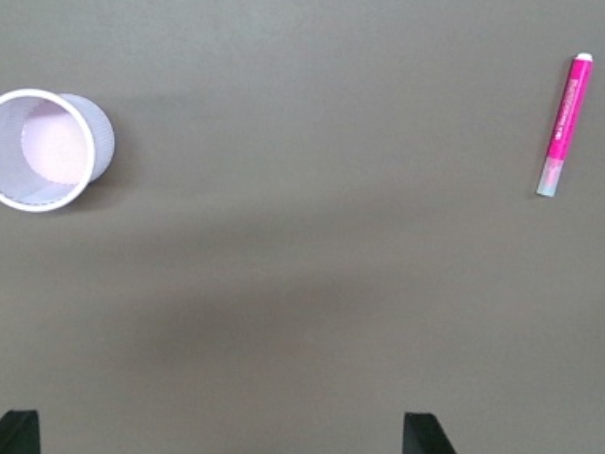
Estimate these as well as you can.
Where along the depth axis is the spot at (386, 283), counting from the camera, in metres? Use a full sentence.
From the lens, the spot at (386, 283) is about 0.592 metres away.

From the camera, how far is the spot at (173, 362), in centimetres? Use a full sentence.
From the viewpoint of this photo, the spot at (173, 362) is 58.6 centimetres away.

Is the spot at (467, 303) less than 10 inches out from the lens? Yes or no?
No.

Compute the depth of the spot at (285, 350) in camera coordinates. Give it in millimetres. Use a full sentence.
The z-distance from the camera to the spot at (285, 350) is 596 millimetres.

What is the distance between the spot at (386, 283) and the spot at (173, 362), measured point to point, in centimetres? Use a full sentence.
From the spot at (386, 283) to the spot at (173, 362) it is 21.6 centimetres.

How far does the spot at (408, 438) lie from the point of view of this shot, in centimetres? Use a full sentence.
Looking through the camera, the spot at (408, 438) is about 15.0 centimetres away.

